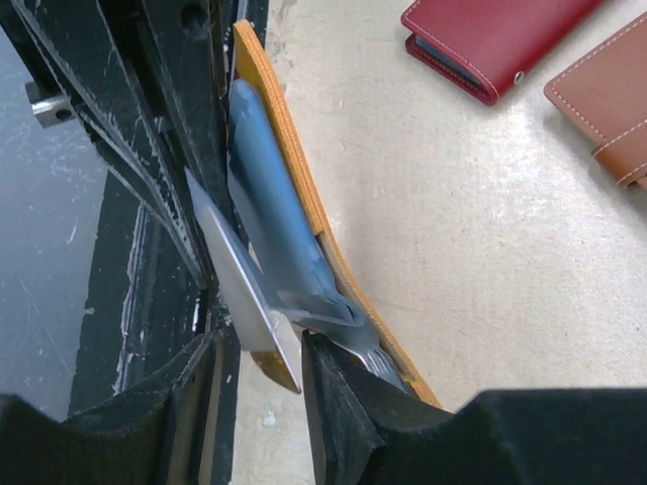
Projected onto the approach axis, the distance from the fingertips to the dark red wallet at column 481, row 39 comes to 15.9 centimetres.
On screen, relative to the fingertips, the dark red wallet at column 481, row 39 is higher.
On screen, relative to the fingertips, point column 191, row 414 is lower.
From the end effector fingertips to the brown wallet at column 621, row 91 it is 19.9 centimetres.
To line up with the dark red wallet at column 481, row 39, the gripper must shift right.
